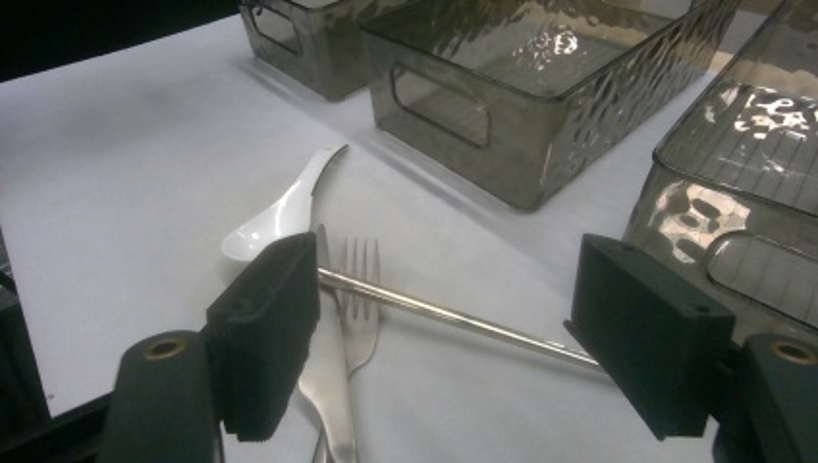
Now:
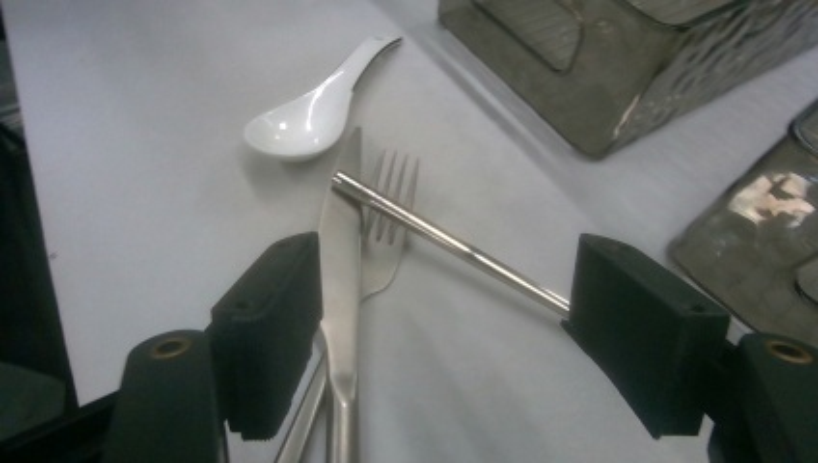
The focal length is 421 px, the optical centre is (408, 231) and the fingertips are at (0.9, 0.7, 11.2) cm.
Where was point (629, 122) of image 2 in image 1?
[549, 175]
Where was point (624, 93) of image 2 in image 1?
[537, 154]
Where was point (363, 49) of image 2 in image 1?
[316, 159]
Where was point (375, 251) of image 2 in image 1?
[354, 328]
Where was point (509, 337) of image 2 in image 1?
[490, 381]
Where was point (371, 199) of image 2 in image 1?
[343, 283]
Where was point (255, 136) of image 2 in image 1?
[231, 248]
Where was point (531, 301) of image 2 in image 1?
[506, 345]
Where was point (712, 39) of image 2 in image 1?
[590, 101]
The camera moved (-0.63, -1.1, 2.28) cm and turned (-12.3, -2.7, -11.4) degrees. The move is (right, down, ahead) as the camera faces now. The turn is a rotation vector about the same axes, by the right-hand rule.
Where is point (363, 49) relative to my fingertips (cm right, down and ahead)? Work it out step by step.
Match in image 1: (316, 159)
Lens distortion: small
With the camera's turn undone = (316, 159) rotated by (12.3, 2.7, 11.4) degrees = (357, 46)
Shift in x = 357 - 363 = -6 px, too small to triangulate
Depth ~ 24.6 cm
Right of the camera = (x - centre x) * depth / focal length = (363 - 408) * 24.6 / 421 = -2.6 cm
Down from the camera = (y - centre y) * depth / focal length = (49 - 231) * 24.6 / 421 = -10.6 cm
Offset = (right, down, depth) - fingertips = (-2.6, -10.6, 24.6) - (0.9, 0.7, 11.2) = (-3.5, -11.3, 13.4) cm
Between the fingers? no
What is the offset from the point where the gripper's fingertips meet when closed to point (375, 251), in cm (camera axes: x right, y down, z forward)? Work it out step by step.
Match in image 1: (354, 328)
Lens distortion: small
With the camera's turn undone = (354, 328) rotated by (12.3, 2.7, 11.4) degrees = (366, 226)
Shift in y = 226 - 251 = -25 px
Pixels from centre = 226 - 231 = -5 px
Depth = (focal length * move down - pixels from centre * move ahead) / shift = (421 * (-1.1) - (-5) * 2.28) / (-25) = (-463.1 - (-11.4)) / (-25) = -451.7 / (-25) = 18.1 cm
Right of the camera = (x - centre x) * depth / focal length = (375 - 408) * 18.1 / 421 = -1.4 cm
Down from the camera = (y - centre y) * depth / focal length = (251 - 231) * 18.1 / 421 = 0.9 cm
Offset = (right, down, depth) - fingertips = (-1.4, 0.9, 18.1) - (0.9, 0.7, 11.2) = (-2.3, 0.2, 6.9) cm
Between the fingers? no
